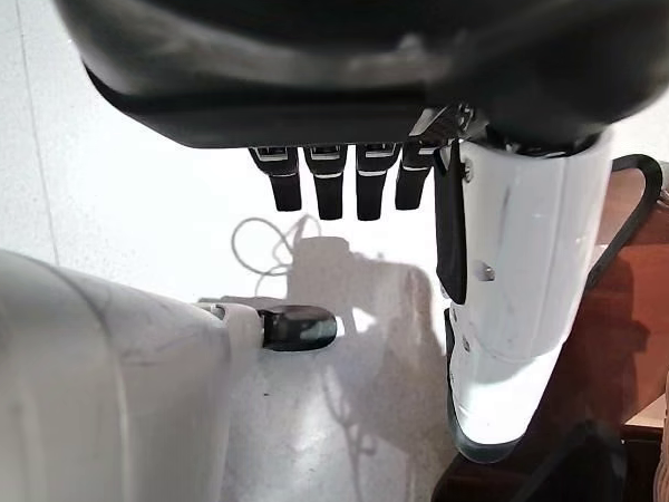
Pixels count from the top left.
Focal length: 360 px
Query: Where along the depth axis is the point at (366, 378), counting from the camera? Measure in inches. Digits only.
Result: 20.3
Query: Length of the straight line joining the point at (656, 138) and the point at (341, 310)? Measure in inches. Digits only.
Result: 27.2
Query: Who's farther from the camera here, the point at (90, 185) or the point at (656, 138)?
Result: point at (656, 138)
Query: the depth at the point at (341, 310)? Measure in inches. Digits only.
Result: 21.0
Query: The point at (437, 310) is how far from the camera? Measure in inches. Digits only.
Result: 21.6
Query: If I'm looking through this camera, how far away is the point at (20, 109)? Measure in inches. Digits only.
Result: 21.9
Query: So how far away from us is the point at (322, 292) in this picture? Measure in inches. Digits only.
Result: 21.2
